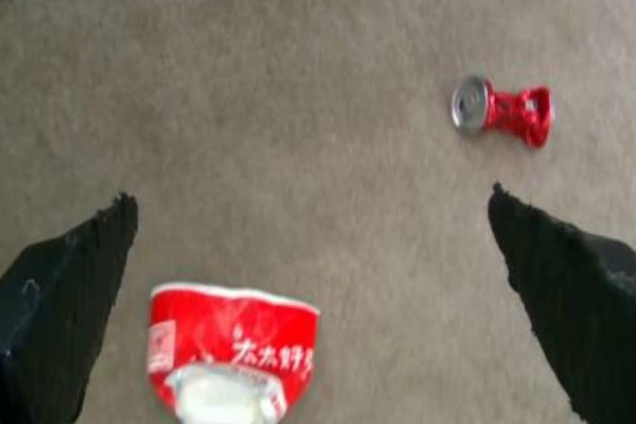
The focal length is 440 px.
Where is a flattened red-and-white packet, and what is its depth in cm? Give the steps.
Location: (231, 368)
Endpoints: (148, 352), (312, 369)
Span in the image = sqrt((312 - 148)**2 + (369 - 352)**2) = 165 px
Actual span ~ 14.4 cm
Distance = focal length * actual span / span in the image = 440 * 14.4 / 165 = 38.4 cm
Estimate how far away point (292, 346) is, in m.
0.398
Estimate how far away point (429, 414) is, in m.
0.419
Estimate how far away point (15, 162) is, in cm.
43.7
